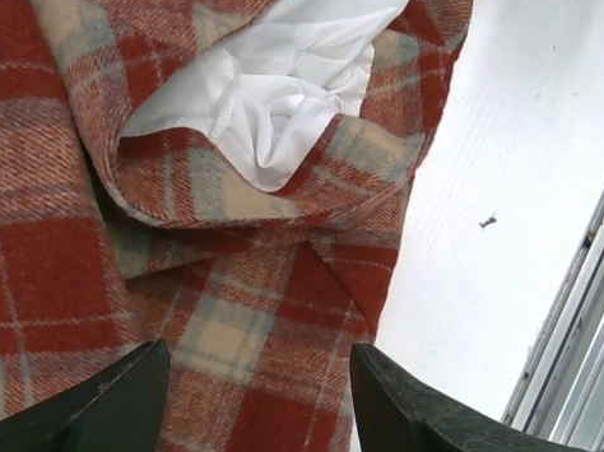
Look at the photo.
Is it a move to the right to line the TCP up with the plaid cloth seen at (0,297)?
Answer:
Nope.
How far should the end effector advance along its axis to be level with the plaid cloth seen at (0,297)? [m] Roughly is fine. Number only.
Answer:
0.03
